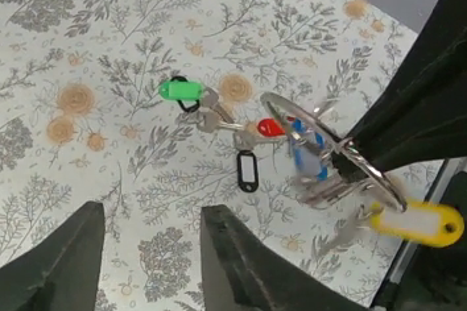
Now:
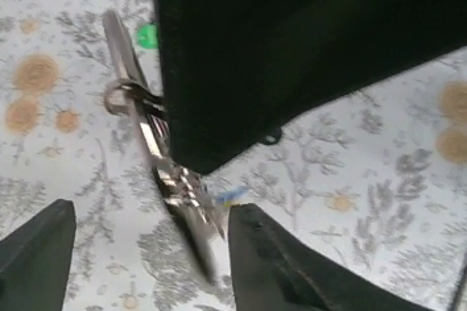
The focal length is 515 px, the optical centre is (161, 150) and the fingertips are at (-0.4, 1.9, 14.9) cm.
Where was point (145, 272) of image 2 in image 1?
[141, 269]
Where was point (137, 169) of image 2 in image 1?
[146, 190]
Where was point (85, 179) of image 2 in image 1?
[104, 190]
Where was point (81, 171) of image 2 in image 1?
[101, 183]
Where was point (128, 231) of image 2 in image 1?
[132, 236]
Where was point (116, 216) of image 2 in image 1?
[124, 223]
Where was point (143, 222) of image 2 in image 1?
[144, 231]
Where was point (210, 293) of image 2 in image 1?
[187, 293]
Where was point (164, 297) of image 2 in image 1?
[152, 290]
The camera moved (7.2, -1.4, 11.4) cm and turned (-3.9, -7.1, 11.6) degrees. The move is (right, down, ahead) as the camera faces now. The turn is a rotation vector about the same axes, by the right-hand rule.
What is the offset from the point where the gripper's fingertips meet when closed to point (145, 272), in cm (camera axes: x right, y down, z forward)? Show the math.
Same point in image 1: (141, 269)
Lens distortion: small
With the camera's turn undone = (141, 269) rotated by (3.9, 7.1, -11.6) degrees = (225, 228)
Parallax in x = 225 - 145 = 80 px
Pixels from centre = 225 - 161 = 64 px
Depth = (focal length * move right - pixels from centre * move ahead) / parallax = (515 * 7.2 - 64 * 11.4) / 80 = (3708 - 729.6) / 80 = 2978.4 / 80 = 37.2 cm
Right of the camera = (x - centre x) * depth / focal length = (145 - 161) * 37.2 / 515 = -1.2 cm
Down from the camera = (y - centre y) * depth / focal length = (272 - 150) * 37.2 / 515 = 8.8 cm
From the fingertips = (right, down, depth) - fingertips = (-1.2, 8.8, 37.2) - (-0.4, 1.9, 14.9) = (-0.8, 6.9, 22.3) cm
Between the fingers? no
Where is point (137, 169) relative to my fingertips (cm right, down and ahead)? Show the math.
Same point in image 1: (146, 190)
Lens distortion: small
With the camera's turn undone = (146, 190) rotated by (3.9, 7.1, -11.6) degrees = (214, 151)
Parallax in x = 214 - 137 = 77 px
Pixels from centre = 214 - 161 = 53 px
Depth = (focal length * move right - pixels from centre * move ahead) / parallax = (515 * 7.2 - 53 * 11.4) / 77 = (3708 - 604.2) / 77 = 3103.8 / 77 = 40.3 cm
Right of the camera = (x - centre x) * depth / focal length = (137 - 161) * 40.3 / 515 = -1.9 cm
Down from the camera = (y - centre y) * depth / focal length = (169 - 150) * 40.3 / 515 = 1.5 cm
From the fingertips = (right, down, depth) - fingertips = (-1.9, 1.5, 40.3) - (-0.4, 1.9, 14.9) = (-1.5, -0.4, 25.4) cm
Between the fingers? no
